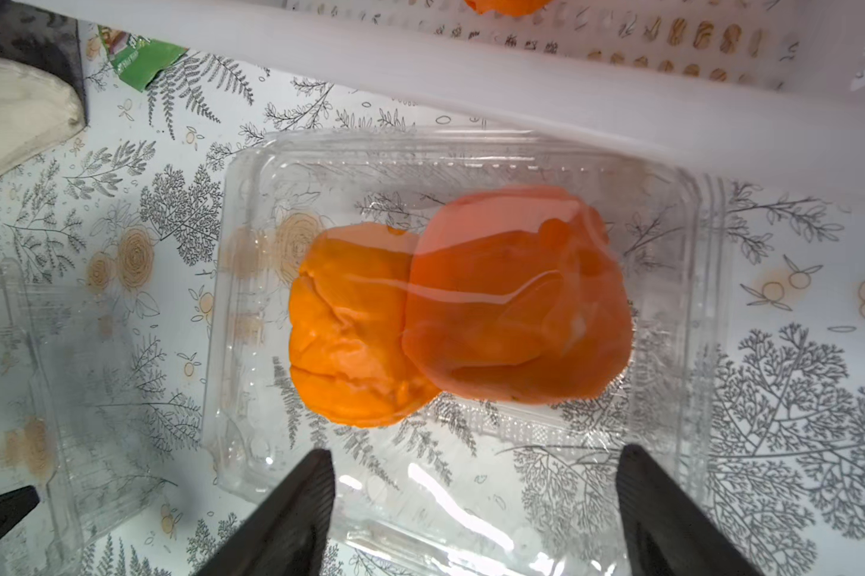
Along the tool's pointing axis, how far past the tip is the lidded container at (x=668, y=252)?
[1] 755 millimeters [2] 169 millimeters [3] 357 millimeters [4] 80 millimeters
4

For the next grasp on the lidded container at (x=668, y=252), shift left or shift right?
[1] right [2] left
1

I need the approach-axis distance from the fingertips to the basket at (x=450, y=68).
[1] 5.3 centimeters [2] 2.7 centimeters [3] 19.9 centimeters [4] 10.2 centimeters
2

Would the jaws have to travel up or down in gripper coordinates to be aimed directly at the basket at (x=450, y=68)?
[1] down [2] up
2

